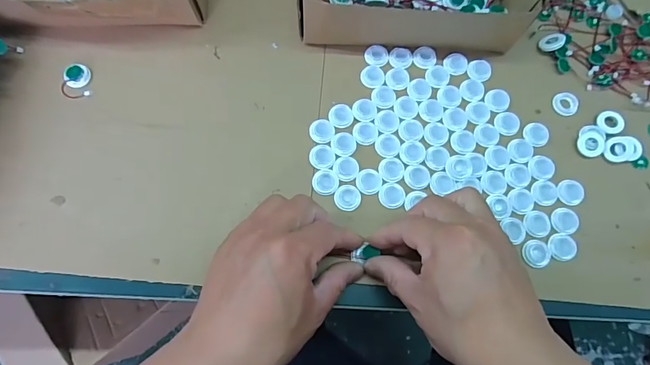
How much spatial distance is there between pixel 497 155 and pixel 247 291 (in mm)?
249

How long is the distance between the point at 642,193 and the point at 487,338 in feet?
0.80

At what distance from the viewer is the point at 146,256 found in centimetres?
33.2

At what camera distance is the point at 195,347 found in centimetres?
25.6

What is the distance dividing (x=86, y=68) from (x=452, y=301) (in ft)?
1.22

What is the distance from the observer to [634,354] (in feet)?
3.26

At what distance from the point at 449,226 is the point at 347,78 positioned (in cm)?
18.8

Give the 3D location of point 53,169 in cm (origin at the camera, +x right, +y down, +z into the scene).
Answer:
(-23.5, -1.1, 34.6)

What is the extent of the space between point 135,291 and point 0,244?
0.12 meters

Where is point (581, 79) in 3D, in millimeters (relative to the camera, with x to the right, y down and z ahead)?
(248, -99, 388)

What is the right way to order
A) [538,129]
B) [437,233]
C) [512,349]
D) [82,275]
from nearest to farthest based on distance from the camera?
[512,349]
[437,233]
[82,275]
[538,129]

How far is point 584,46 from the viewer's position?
39.8 centimetres

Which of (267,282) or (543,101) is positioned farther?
(543,101)

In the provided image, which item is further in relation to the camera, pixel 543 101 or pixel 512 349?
pixel 543 101

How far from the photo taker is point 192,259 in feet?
1.11

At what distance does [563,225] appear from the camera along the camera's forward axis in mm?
344

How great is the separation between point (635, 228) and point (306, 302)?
0.976ft

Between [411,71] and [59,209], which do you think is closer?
[59,209]

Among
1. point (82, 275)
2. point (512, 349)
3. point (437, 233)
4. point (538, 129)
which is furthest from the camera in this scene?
point (538, 129)

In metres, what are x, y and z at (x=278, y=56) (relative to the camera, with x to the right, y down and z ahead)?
(-0.045, -0.124, 0.394)

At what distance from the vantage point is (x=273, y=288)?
0.25 metres

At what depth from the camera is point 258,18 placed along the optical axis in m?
0.40

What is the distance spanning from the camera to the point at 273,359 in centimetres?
25.1
